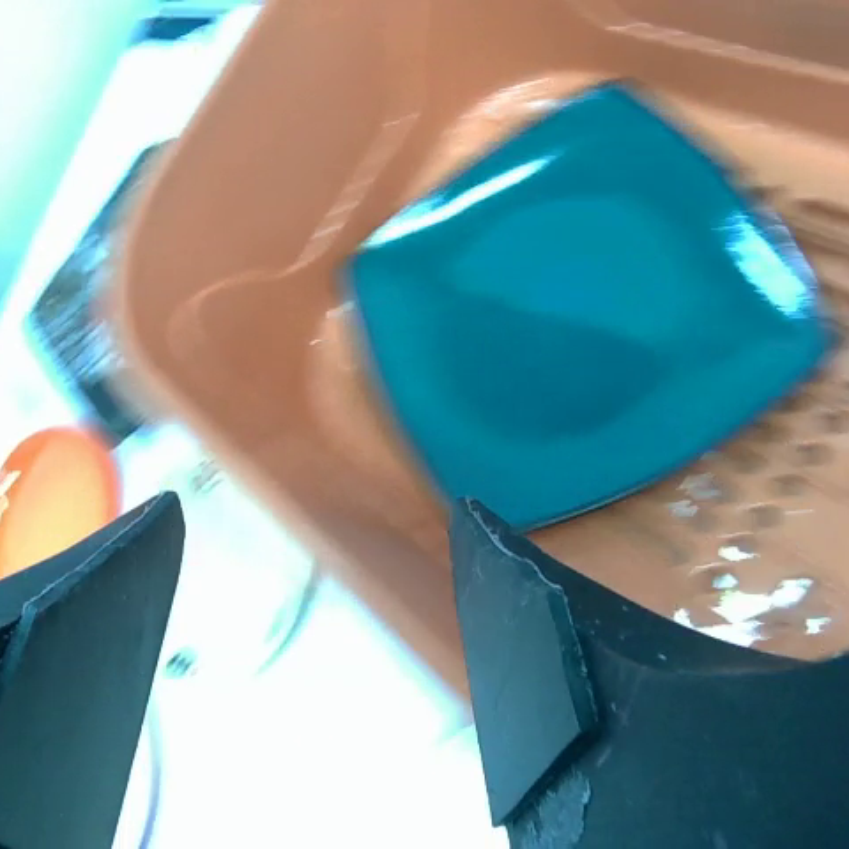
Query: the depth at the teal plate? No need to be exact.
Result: 0.31 m
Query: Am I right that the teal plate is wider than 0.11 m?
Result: yes
